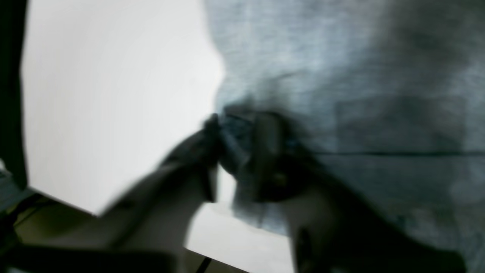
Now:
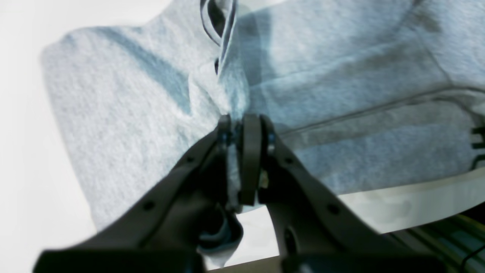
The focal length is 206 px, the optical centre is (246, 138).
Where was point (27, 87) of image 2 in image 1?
out of view
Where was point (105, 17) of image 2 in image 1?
out of view
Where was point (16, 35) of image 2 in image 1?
out of view
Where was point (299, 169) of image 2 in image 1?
on the gripper
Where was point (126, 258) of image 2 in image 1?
on the gripper
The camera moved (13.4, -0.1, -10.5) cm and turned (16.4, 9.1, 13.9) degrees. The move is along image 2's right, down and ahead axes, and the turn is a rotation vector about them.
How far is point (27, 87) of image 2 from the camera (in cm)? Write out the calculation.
In image 1: out of view, so can't triangulate
Estimated depth ≈ 16.2 cm
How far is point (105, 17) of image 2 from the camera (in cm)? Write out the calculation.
In image 1: out of view, so can't triangulate
Estimated depth ≈ 14.9 cm
